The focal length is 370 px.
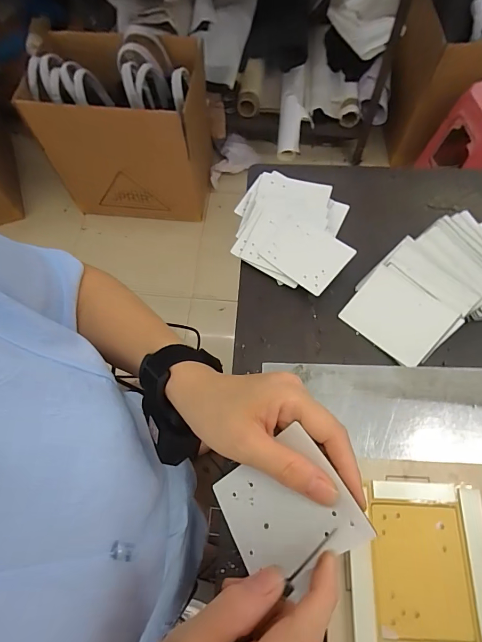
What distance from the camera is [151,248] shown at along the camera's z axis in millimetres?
2091

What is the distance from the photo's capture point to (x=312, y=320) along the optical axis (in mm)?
460

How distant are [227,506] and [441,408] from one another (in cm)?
25.5

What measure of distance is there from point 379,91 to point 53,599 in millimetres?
1977

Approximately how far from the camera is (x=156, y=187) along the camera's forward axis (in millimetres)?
1520

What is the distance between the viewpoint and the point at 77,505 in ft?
0.724

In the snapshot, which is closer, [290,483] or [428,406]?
[290,483]

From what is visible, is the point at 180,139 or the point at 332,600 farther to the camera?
the point at 180,139

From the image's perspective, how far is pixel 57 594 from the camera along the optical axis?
19.6 cm

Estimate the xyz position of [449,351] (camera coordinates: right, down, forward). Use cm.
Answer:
(25.2, 3.9, 43.9)

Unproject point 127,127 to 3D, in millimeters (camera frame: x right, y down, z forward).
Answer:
(-387, -651, 1306)

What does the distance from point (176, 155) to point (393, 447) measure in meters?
1.279

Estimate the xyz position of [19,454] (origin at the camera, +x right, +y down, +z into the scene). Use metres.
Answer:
(-0.125, 0.077, 0.202)

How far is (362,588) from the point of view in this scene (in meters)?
0.295

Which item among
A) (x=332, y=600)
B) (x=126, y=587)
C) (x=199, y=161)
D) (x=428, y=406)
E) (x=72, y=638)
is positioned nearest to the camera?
(x=332, y=600)

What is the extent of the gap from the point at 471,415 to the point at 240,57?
1.924m

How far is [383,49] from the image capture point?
1.583 meters

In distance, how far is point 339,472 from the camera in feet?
0.685

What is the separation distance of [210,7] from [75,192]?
94.8 centimetres

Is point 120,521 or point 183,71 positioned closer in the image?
point 120,521

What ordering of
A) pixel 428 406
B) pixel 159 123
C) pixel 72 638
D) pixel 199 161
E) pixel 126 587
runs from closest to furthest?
pixel 72 638, pixel 126 587, pixel 428 406, pixel 159 123, pixel 199 161

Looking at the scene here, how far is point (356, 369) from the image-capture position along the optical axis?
40.1cm

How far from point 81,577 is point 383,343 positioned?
14.59 inches
